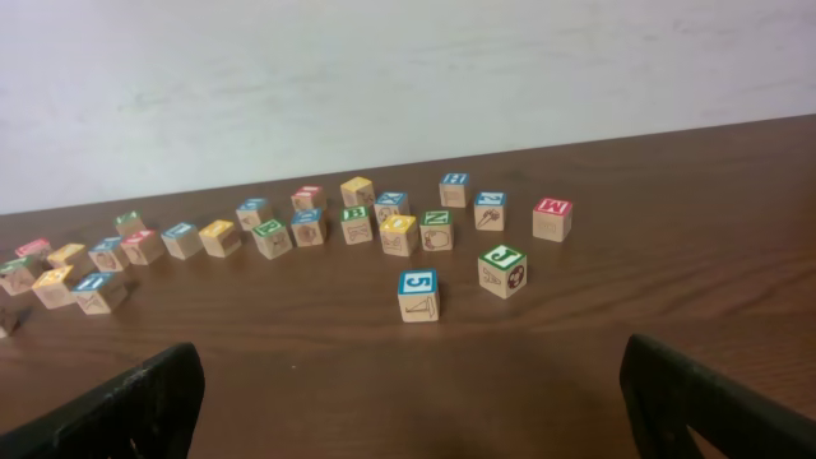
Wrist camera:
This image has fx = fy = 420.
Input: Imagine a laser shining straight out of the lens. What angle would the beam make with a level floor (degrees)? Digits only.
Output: 32
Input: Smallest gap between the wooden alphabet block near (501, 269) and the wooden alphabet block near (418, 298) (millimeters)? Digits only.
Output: 40
